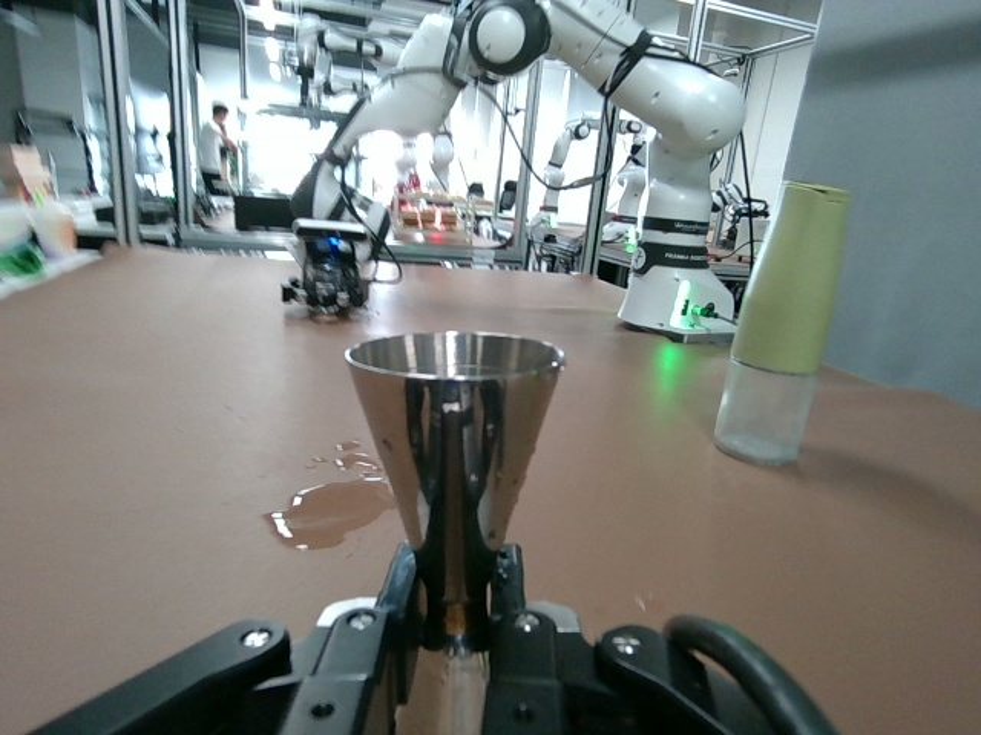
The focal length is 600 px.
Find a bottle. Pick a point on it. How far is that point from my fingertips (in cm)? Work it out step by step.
Where the fingertips would meet: at (457, 598), depth ≈ 16.4 cm
Bottle: at (788, 302), depth ≈ 47.9 cm
Forward = object depth − fingertip depth = 47.9 − 16.4 = 31.5 cm
Right of the fingertips ≈ 24.8 cm
Down from the fingertips ≈ -12.0 cm
Total distance = √(forward² + right² + down²) = √(31.5² + 24.8² + (-12.0)²) = 41.8 cm
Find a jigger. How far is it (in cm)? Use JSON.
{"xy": [454, 401], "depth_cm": 11.5}
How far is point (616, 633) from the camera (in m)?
0.12
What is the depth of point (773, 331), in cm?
48.8
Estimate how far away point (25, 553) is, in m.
0.31
